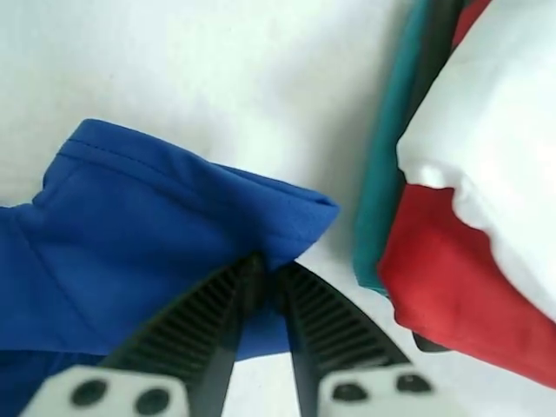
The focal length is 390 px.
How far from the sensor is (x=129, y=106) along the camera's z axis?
171 mm

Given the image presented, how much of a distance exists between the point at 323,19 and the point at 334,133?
0.051 meters

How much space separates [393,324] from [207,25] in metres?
0.158

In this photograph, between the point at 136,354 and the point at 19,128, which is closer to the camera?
the point at 136,354

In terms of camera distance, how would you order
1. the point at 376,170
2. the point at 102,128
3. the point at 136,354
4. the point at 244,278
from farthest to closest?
the point at 376,170 > the point at 102,128 > the point at 244,278 > the point at 136,354

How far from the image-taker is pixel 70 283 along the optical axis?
0.147 metres

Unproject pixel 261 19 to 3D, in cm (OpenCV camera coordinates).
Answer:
(-1.1, -8.5, 17.6)

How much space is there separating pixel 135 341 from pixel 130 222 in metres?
0.065

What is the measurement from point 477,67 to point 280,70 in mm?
91

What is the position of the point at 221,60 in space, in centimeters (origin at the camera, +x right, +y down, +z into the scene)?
(-2.9, -6.6, 17.4)

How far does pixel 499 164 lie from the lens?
9.6 cm

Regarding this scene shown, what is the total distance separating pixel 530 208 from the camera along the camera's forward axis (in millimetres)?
97

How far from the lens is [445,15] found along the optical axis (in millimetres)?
155

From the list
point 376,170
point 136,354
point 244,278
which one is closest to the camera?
point 136,354

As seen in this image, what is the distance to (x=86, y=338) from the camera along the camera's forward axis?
147 millimetres

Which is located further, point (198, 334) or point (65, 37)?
point (65, 37)

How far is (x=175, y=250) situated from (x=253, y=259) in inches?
1.37

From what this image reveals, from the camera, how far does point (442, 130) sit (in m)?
0.099

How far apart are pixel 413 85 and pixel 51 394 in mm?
156

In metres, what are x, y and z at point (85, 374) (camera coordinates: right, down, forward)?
(-0.038, 0.031, 0.074)

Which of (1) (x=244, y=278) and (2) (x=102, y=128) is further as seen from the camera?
(2) (x=102, y=128)

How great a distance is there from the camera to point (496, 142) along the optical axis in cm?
9.6

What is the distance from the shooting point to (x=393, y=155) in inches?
6.36
